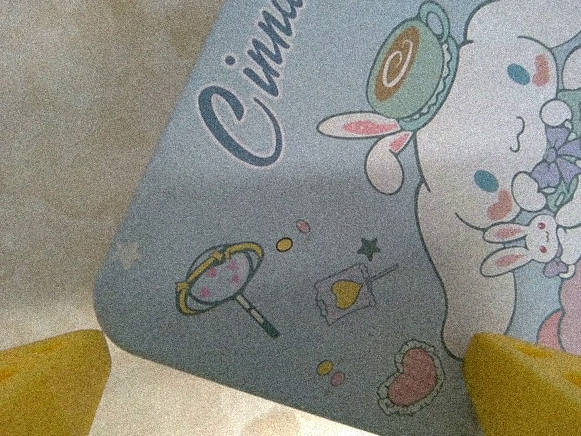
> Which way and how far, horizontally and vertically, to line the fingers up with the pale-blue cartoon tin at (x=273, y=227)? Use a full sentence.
The sideways and vertical offset from the gripper's axis to the pale-blue cartoon tin at (x=273, y=227) is 0.4cm to the left and 3.2cm up.
